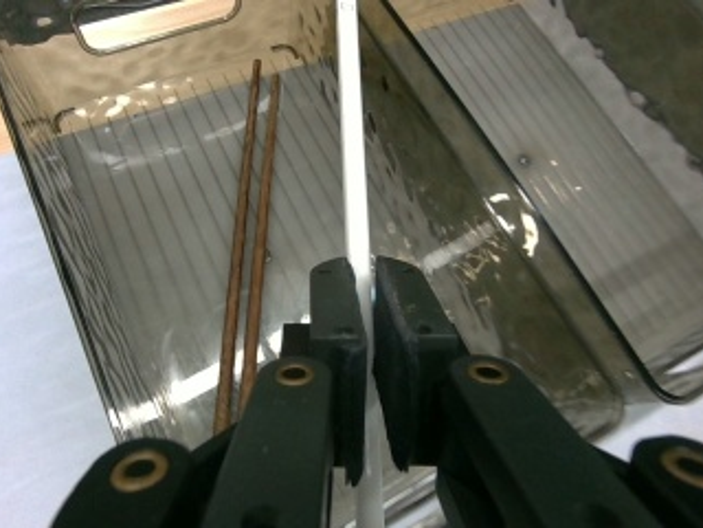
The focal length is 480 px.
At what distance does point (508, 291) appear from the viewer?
20.5 cm

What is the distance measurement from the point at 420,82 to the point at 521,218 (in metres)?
0.076

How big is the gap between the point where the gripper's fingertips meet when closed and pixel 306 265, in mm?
134

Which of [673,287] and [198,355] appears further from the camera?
[673,287]

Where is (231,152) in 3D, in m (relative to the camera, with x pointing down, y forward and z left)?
(-0.062, 0.262, 0.067)

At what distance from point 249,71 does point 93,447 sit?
0.719ft

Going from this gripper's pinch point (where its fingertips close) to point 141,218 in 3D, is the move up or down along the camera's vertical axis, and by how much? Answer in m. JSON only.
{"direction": "up", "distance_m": 0.031}

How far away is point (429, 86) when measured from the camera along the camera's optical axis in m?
0.211

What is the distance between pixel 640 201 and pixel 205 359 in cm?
26.7

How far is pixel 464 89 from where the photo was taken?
30.5 centimetres

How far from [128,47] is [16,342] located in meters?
0.161

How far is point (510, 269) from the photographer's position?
0.201 metres

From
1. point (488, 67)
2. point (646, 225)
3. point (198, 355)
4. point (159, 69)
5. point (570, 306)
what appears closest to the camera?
point (570, 306)

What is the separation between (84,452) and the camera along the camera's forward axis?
198 mm

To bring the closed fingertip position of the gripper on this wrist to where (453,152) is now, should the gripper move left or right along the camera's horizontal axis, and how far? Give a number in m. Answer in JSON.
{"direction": "right", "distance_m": 0.042}

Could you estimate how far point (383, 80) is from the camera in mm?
235

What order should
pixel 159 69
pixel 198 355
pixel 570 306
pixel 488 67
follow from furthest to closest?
pixel 488 67 → pixel 159 69 → pixel 198 355 → pixel 570 306

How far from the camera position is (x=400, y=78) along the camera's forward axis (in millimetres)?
225

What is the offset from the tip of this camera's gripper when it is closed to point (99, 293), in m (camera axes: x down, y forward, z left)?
(0.005, 0.078, 0.107)

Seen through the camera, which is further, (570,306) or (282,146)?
(282,146)

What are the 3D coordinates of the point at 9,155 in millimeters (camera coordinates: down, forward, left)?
(-58, 240, 181)

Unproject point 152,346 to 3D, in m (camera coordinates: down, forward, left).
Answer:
(0.039, 0.217, 0.093)

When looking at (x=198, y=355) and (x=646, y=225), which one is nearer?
(x=198, y=355)

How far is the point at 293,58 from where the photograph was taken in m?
0.293

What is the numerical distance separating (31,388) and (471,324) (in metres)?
0.206

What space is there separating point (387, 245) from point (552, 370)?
10.1 centimetres

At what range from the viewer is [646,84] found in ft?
0.973
